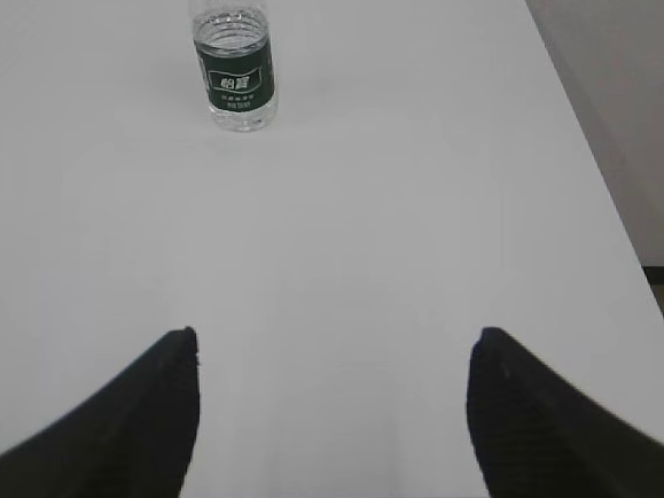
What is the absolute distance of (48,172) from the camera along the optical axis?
456mm

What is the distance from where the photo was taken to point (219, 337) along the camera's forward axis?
0.38 metres

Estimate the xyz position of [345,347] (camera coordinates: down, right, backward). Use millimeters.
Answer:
(65, 9, -373)

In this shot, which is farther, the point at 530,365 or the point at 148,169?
the point at 148,169

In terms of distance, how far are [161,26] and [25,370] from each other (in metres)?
0.38

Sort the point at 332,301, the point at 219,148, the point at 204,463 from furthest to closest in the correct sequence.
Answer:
the point at 219,148 > the point at 332,301 > the point at 204,463

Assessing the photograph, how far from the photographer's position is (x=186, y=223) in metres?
0.43

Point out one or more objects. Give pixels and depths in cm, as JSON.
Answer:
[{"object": "bottle", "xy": [234, 53], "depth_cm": 42.0}]

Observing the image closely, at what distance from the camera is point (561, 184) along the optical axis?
46.6cm

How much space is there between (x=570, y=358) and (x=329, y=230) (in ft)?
0.62

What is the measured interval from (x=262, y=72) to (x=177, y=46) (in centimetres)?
16.1

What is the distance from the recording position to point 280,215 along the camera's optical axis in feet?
1.44

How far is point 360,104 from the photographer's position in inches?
20.51

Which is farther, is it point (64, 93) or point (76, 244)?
point (64, 93)

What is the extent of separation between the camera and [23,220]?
426mm

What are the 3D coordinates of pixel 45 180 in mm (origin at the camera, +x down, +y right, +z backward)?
(-54, -227, -450)

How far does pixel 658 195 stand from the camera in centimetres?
107.2

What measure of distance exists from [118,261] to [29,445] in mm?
350
